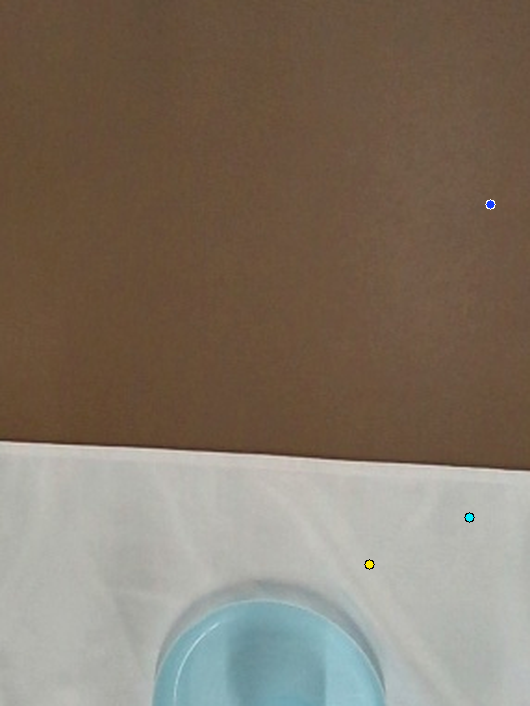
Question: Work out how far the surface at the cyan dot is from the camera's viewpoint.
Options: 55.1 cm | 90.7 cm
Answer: 55.1 cm

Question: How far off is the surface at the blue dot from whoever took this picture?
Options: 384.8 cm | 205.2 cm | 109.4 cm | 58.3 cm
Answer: 58.3 cm

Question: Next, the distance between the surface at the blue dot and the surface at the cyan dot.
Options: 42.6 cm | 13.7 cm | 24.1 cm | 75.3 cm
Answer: 24.1 cm

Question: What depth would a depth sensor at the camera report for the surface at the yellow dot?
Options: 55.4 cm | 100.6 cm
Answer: 55.4 cm

